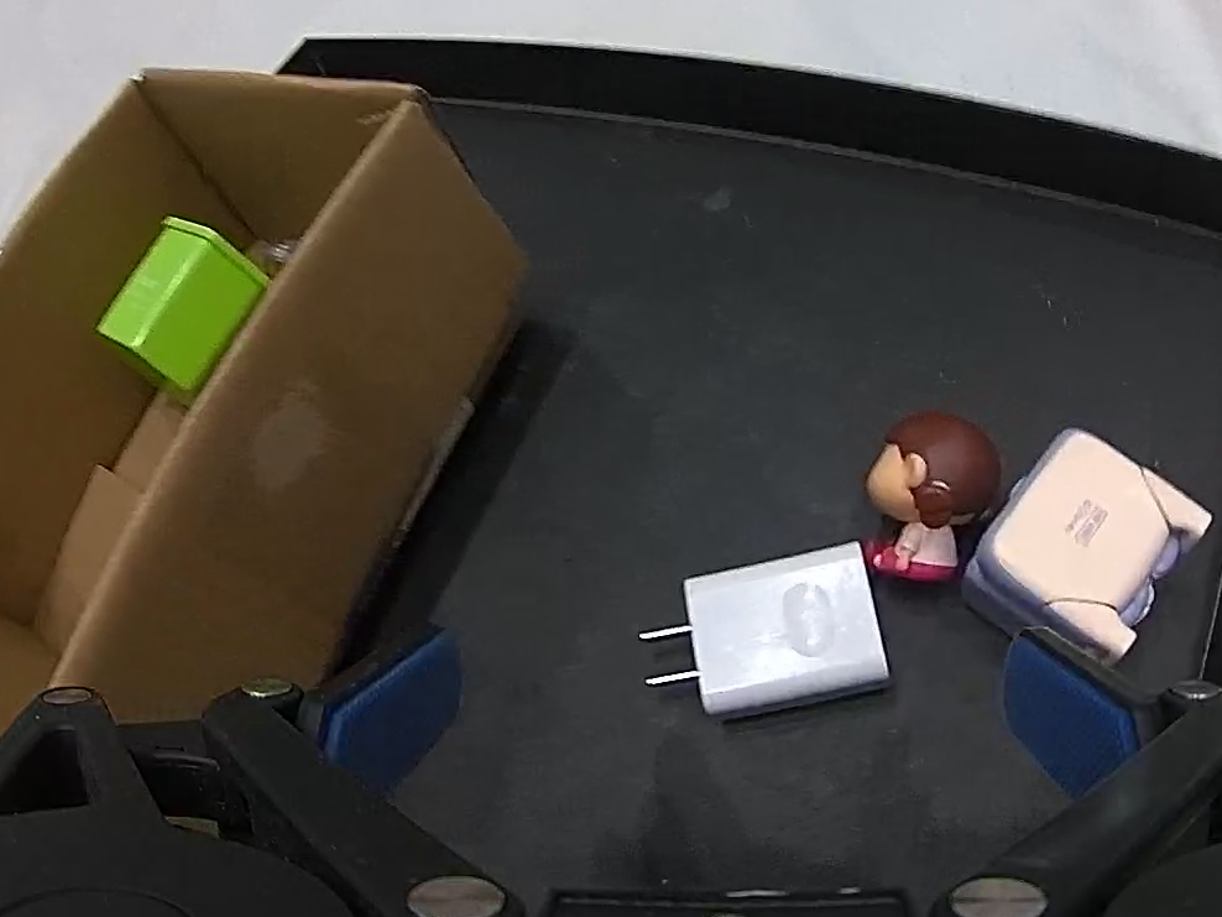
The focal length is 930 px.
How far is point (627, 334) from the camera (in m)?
0.302
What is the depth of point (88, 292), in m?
0.275
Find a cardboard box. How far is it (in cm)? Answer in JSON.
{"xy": [156, 556], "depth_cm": 17.5}
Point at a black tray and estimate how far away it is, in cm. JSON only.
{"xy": [767, 265], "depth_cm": 30.4}
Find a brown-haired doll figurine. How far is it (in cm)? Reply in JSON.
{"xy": [933, 477], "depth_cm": 22.6}
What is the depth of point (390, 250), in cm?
22.1
